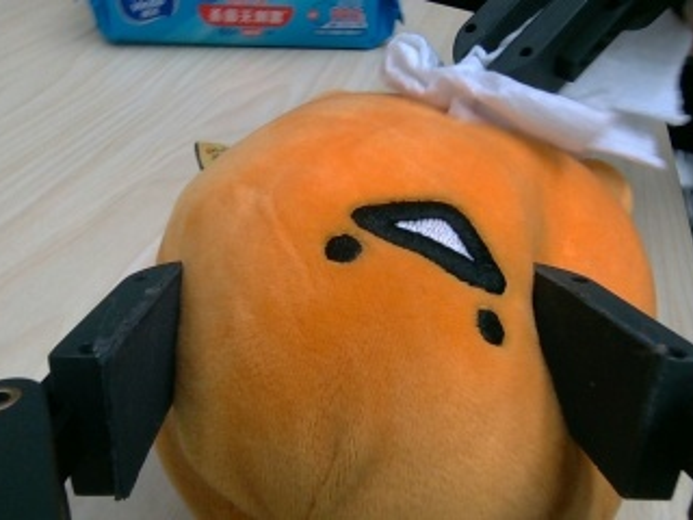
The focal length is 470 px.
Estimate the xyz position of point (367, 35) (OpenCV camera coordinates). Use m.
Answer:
(0.014, -0.156, 0.328)

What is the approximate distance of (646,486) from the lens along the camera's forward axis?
0.204 feet

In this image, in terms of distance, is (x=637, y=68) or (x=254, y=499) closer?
(x=254, y=499)

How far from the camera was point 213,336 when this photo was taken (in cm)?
7.1

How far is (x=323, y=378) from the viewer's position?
2.55 inches

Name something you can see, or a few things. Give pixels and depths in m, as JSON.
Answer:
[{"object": "plush", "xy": [393, 326], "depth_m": 0.068}, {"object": "wipe", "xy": [520, 102], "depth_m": 0.117}]

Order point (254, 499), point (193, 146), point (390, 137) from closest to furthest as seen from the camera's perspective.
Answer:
1. point (254, 499)
2. point (390, 137)
3. point (193, 146)

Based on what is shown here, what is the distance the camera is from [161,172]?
0.218 meters

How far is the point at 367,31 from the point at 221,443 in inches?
12.60

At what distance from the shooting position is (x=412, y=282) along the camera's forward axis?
0.071 m

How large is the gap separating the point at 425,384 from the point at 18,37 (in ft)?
1.162

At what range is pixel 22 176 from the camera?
203 millimetres

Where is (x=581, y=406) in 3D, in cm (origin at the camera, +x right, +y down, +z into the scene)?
(3.4, 2.1, 7.0)

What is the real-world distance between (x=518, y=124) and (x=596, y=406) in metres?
0.074

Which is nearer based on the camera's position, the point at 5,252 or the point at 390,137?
the point at 390,137

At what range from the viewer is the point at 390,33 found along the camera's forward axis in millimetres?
340

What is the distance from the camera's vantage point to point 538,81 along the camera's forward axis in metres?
0.123
